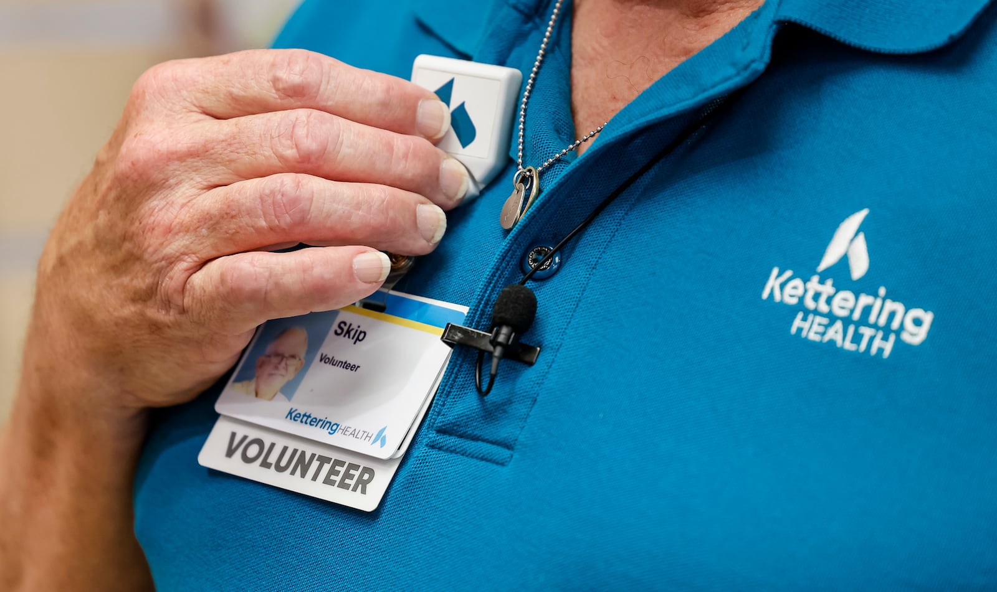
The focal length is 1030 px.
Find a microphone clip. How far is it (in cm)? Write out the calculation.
Pixel: (488, 343)
Opposite edges: (443, 330), (538, 356)
Size in pixels = sqrt((538 - 443)^2 + (356 - 330)^2) = 98 px
Real size: about 3.0 cm
Depth = focal length * real size / size in pixels = 1030 * 3.0 / 98 = 31.5 cm
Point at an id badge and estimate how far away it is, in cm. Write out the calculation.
Pixel: (332, 398)
Opposite edges: (219, 469), (466, 310)
Size in pixels = sqrt((466 - 219)^2 + (469 - 310)^2) = 294 px
Real size: about 9.7 cm
Depth = focal length * real size / size in pixels = 1030 * 9.7 / 294 = 34.0 cm
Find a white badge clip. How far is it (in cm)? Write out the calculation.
Pixel: (473, 112)
Opposite edges: (452, 58), (496, 174)
Size in pixels = sqrt((496 - 452)^2 + (174 - 58)^2) = 124 px
Real size: about 4.2 cm
Depth = focal length * real size / size in pixels = 1030 * 4.2 / 124 = 34.9 cm
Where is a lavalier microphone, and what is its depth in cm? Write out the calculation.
Pixel: (501, 334)
Opposite edges: (475, 386), (533, 291)
Size in pixels = sqrt((533 - 475)^2 + (386 - 291)^2) = 111 px
Real size: about 3.3 cm
Depth = focal length * real size / size in pixels = 1030 * 3.3 / 111 = 30.6 cm
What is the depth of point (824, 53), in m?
0.30
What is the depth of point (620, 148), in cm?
31.4
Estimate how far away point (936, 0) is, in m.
0.29
